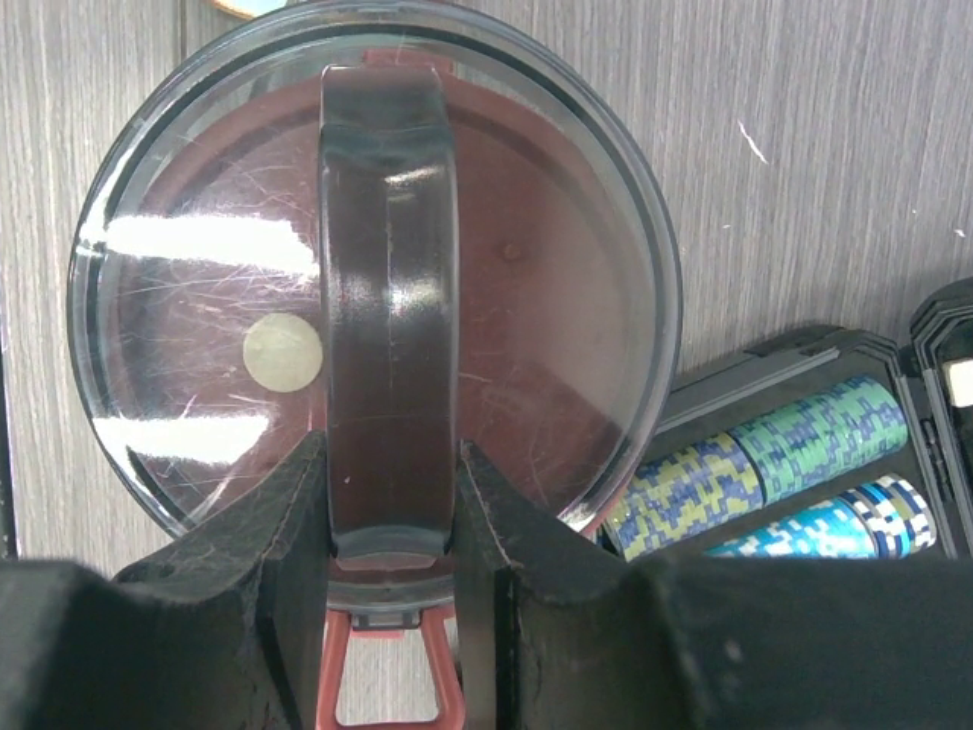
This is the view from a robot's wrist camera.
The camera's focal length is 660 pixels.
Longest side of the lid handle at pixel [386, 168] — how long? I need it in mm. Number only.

102

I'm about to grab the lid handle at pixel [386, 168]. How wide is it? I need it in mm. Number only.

23

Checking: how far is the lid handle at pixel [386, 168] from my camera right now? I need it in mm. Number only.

112

